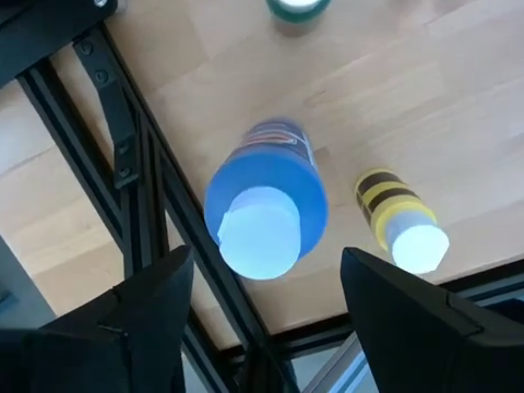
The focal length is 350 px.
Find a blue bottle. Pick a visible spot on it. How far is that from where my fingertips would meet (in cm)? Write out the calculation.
Where the fingertips would meet: pixel (266, 261), depth: about 11.0 cm
Blue bottle: pixel (265, 203), depth: about 12.2 cm
Forward = object depth - fingertip depth = 12.2 - 11.0 = 1.2 cm
Right of the fingertips: about 0.1 cm
Down from the fingertips: about -1.8 cm
Straight-line distance = sqrt(forward^2 + right^2 + down^2) = sqrt(1.2^2 + 0.1^2 + (-1.8)^2) = 2.2 cm
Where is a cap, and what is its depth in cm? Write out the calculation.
Pixel: (260, 224)
Edges: (259, 187), (259, 278)
Apparent size = 278 - 187 = 91 px
Physical size: about 3.3 cm
Distance = focal length * physical size / apparent size = 350 * 3.3 / 91 = 12.7 cm
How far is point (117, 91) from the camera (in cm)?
24.4
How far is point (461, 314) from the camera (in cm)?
6.5
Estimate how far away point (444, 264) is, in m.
0.28
